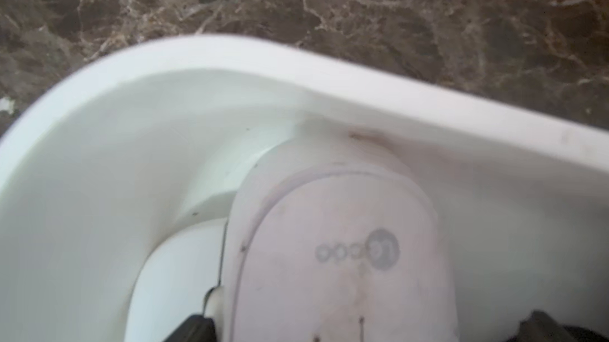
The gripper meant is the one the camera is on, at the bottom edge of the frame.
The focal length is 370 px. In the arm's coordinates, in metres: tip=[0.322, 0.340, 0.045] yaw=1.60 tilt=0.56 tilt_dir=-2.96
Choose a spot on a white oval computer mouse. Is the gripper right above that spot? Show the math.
White oval computer mouse: at (340, 280)
Going straight down, the gripper lands at: (363, 337)
Error right in the image ≈ -0.003 m
Error up in the image ≈ 0.019 m
Image right, in the arm's axes = (cos(yaw), sin(yaw)) = (cos(1.60), sin(1.60)) = (-0.029, 1.000)
Image up, in the arm's axes = (-sin(yaw), cos(yaw)) = (-1.000, -0.029)
Move = error right × image right + error up × image up = -0.003 × (-0.029, 1.000) + 0.019 × (-1.000, -0.029) = (-0.019, -0.004) m
Goal = tip + move = (0.322, 0.340) + (-0.019, -0.004) = (0.303, 0.336) m
Length of the move = √((-0.019)² + (-0.004)²) = 0.019 m
Lined up (within 0.02 m)? 0.019 < 0.02, so yes
